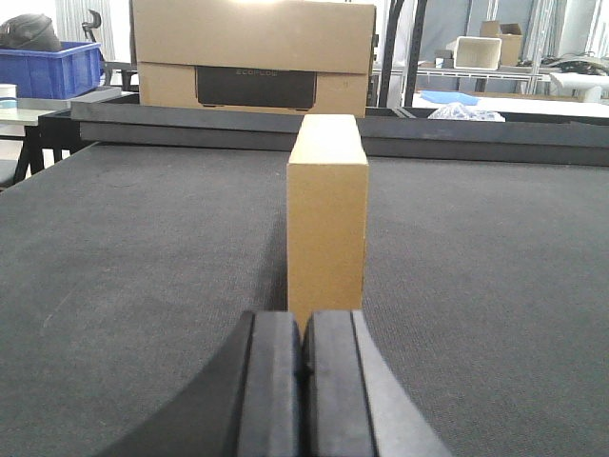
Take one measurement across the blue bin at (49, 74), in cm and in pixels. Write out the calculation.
Real span ≈ 14.7 cm
Edges: (49, 52), (49, 98)
Apparent span = 98 − 52 = 46 px
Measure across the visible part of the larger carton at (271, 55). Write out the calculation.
Real span ≈ 46.9 cm
Edges: (137, 51), (370, 59)
Apparent span = √((370 − 137)² + (59 − 51)²) = 233 px
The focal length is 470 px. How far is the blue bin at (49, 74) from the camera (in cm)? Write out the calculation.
Depth = focal length × real span ÷ apparent span = 470 × 14.7 ÷ 46 = 150.2 cm
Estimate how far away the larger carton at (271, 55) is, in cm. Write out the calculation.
Depth = focal length × real span ÷ apparent span = 470 × 46.9 ÷ 233 = 94.6 cm
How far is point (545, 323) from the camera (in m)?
0.429
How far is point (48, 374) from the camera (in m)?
0.329
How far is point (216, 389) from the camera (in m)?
0.086
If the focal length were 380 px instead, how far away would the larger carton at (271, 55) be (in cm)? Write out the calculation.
Depth = focal length × real span ÷ apparent span = 380 × 46.9 ÷ 233 = 76.5 cm
